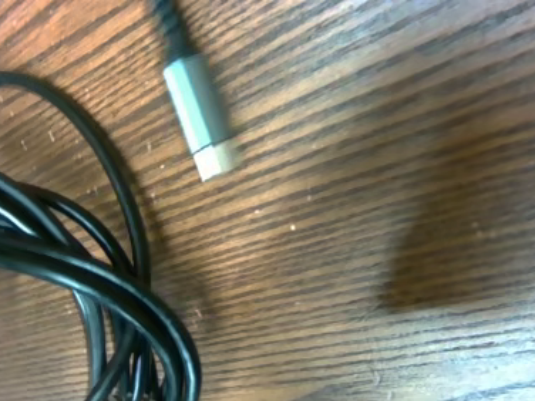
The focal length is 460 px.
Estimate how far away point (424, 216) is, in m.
0.105
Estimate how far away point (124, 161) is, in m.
0.132
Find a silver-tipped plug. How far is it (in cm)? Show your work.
Location: (195, 121)
Endpoints: (180, 57), (222, 172)
Span in pixels = √((222 − 180)² + (172 − 57)²) = 122 px
Real span ≈ 3.0 cm
Depth = focal length × real span ÷ span in pixels = 460 × 3.0 ÷ 122 = 11.3 cm
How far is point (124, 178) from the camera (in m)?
0.134
